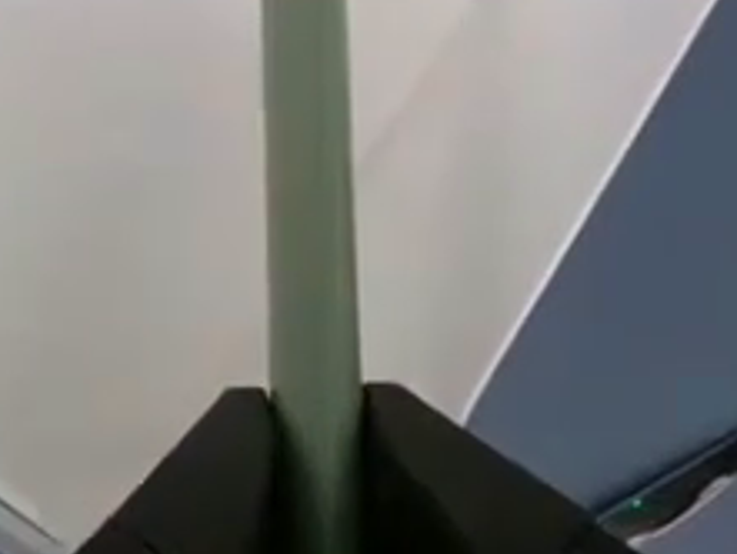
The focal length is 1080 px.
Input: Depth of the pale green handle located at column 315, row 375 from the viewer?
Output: 9.7 cm.
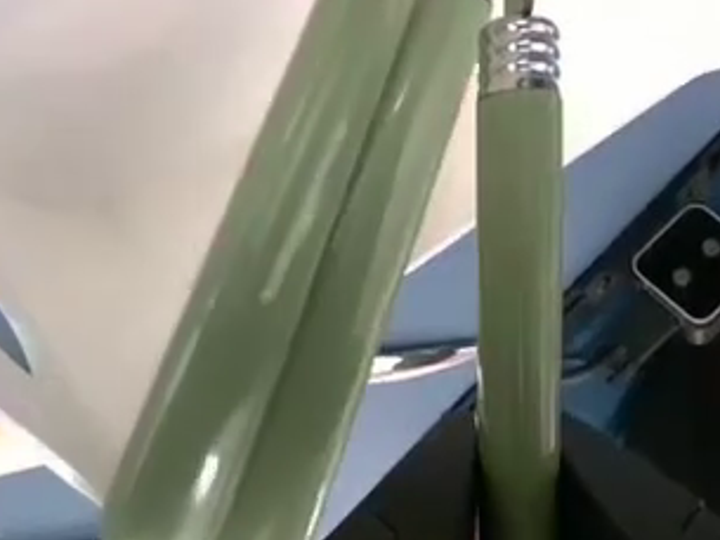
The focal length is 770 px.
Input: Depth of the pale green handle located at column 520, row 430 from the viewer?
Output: 8.3 cm.
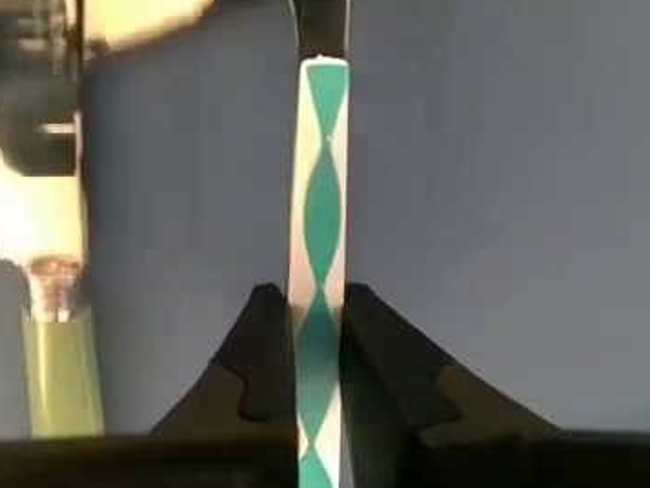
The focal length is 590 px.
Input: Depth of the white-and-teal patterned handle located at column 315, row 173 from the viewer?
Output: 9.1 cm.
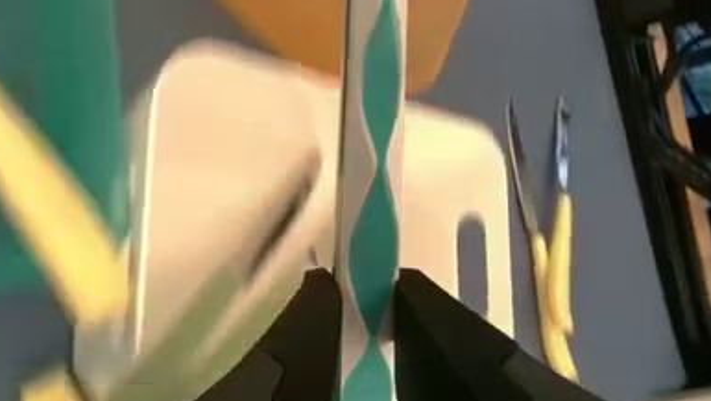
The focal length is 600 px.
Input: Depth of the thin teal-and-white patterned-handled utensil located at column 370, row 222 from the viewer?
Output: 9.4 cm.
